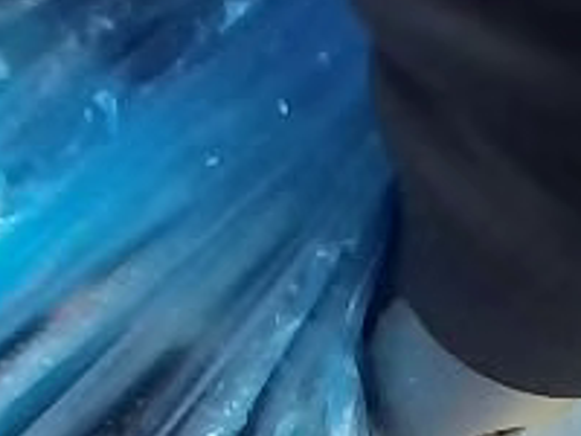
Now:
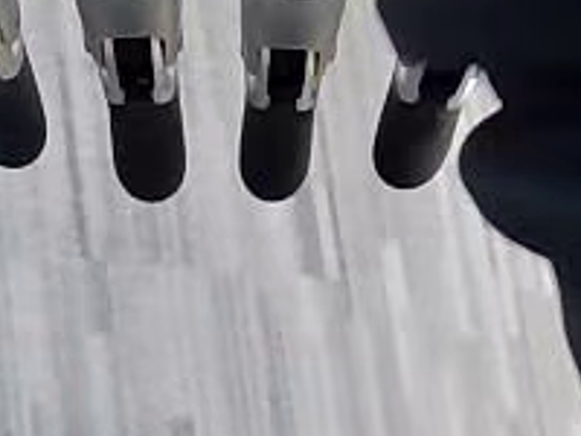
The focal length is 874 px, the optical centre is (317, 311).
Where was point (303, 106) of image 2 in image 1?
moved
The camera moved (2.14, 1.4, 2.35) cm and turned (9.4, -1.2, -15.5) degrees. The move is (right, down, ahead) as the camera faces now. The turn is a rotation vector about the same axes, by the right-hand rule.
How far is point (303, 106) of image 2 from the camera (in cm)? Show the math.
In image 1: it moved, so can't triangulate
Depth by eye ≈ 19.3 cm
